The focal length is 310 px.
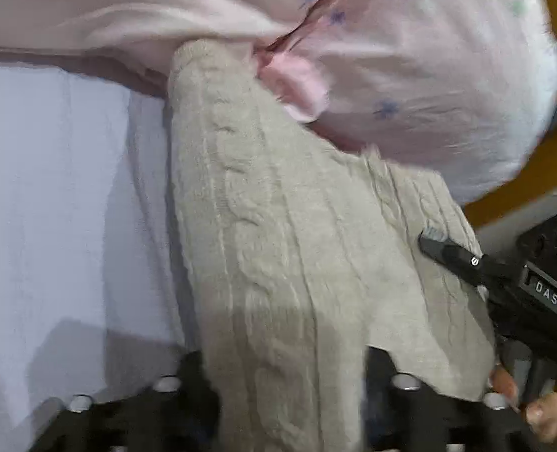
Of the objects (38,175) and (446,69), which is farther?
(446,69)

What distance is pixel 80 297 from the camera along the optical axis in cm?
10.3

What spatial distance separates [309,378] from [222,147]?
0.295 ft

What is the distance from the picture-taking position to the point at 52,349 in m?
0.086

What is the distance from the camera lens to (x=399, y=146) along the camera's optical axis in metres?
0.302

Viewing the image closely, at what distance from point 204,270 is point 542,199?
1592 mm

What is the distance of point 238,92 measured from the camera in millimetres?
136

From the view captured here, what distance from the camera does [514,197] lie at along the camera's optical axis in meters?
1.175

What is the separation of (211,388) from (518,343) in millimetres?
224

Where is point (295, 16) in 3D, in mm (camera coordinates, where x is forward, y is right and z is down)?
(187, 11, -155)

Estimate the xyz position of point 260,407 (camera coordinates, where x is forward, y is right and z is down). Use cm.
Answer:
(7.8, -0.6, 5.2)

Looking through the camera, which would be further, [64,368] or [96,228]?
[96,228]

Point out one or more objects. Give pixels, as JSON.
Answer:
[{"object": "beige cable-knit sweater", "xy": [269, 233]}, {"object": "white bed sheet", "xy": [14, 203]}]

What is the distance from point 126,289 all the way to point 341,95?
22.5 cm

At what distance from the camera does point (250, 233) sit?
0.333 feet

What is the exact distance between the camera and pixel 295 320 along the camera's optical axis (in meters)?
0.086

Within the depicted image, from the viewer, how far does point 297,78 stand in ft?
0.760

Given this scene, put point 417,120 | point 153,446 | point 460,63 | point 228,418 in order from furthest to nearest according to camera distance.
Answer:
1. point 417,120
2. point 460,63
3. point 228,418
4. point 153,446
